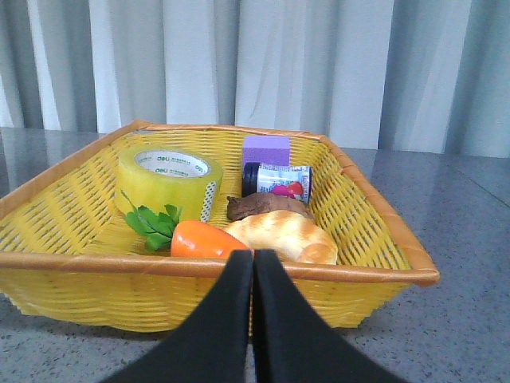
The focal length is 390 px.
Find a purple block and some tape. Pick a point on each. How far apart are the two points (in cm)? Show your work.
Purple block: pixel (268, 149), depth ≈ 47.5 cm
Tape: pixel (158, 175), depth ≈ 36.8 cm
Offset across the image ≈ 11.2 cm
Depth offset = 47.5 - 36.8 = 10.7 cm
Total distance = √(offset across the image² + depth offset²) = √(11.2² + 10.7²) = 15.5 cm
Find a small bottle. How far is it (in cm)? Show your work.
Pixel: (291, 181)
Opposite edges: (242, 177), (310, 185)
Size in the image = √((310 - 242)² + (185 - 177)²) = 68 px
Real size ≈ 7.8 cm
Depth = focal length · real size / size in the image = 390 · 7.8 / 68 = 44.7 cm
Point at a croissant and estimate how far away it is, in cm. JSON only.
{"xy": [284, 231], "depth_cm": 32.5}
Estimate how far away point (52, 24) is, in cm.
65.3
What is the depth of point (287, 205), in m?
0.407
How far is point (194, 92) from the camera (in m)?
0.675
